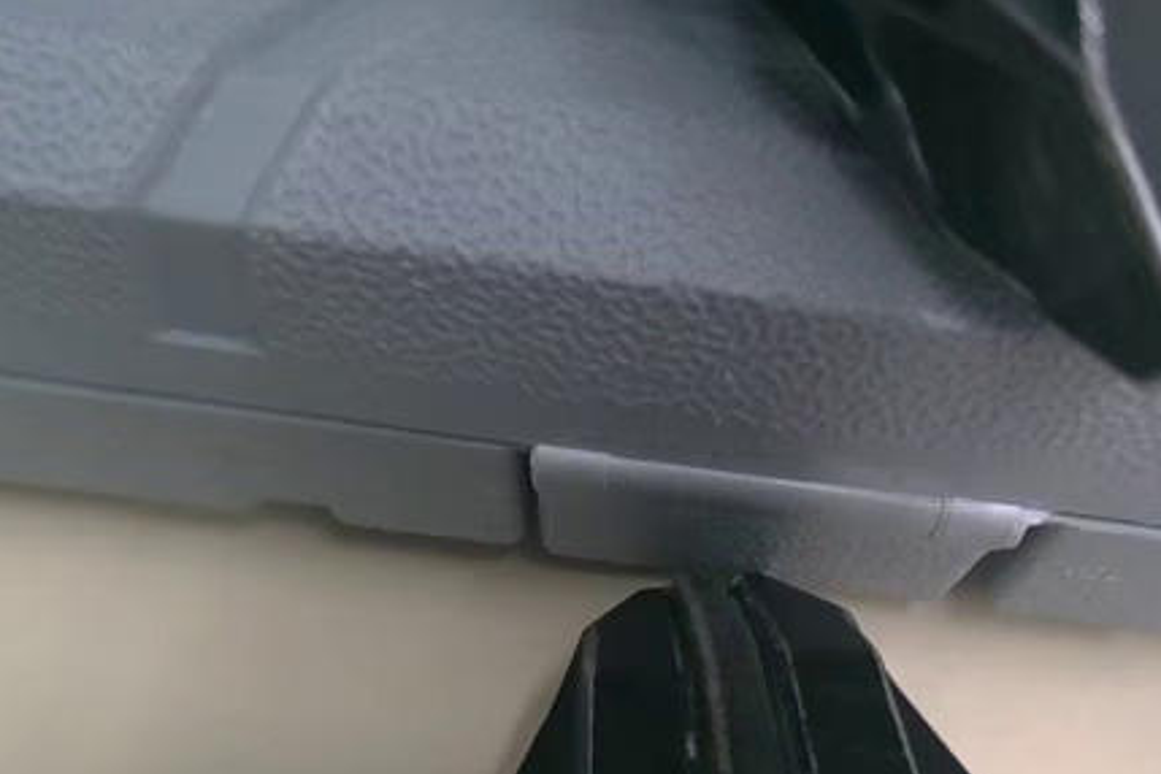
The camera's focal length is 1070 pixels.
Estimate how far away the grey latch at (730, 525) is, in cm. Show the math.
Real size ≈ 3.7 cm
Edges: (538, 501), (983, 557)
Apparent size = √((983 − 538)² + (557 − 501)²) = 449 px
Distance from the camera = focal length × real size ÷ apparent size = 1070 × 3.7 ÷ 449 = 8.8 cm
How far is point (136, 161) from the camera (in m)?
0.067
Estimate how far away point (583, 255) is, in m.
0.066
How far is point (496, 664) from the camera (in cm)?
10.1
